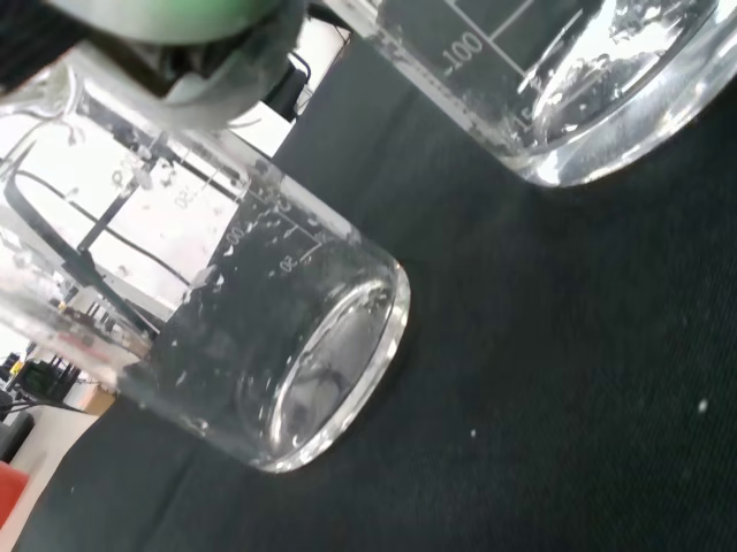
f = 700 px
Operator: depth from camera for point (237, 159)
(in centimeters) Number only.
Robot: 16
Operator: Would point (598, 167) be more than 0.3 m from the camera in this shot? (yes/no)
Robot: No
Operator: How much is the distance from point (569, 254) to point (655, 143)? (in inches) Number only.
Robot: 1
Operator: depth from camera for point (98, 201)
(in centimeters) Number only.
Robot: 14
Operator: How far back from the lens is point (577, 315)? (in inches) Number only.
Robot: 5
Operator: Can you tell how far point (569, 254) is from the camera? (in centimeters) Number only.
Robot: 13
